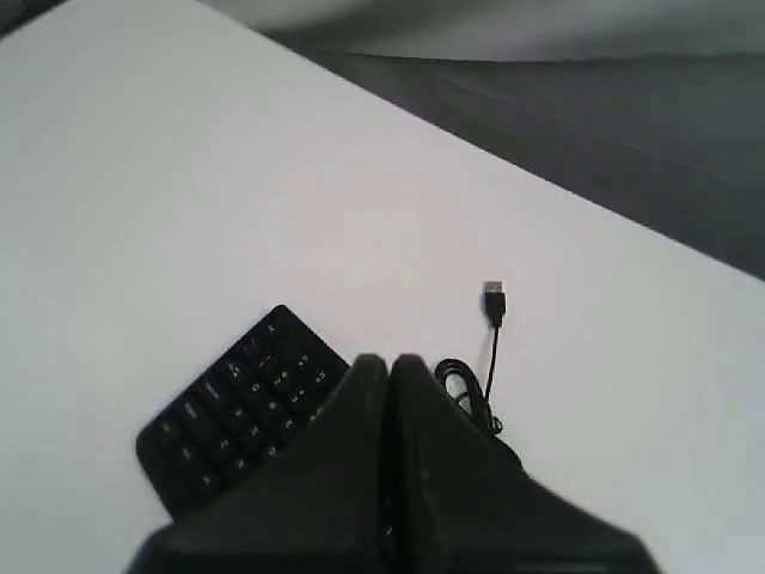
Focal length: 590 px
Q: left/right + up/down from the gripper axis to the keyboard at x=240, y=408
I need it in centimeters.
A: Move 9.5 cm left and 15.9 cm down.
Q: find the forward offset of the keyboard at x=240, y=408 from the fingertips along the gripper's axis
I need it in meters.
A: That'd be 0.243 m.
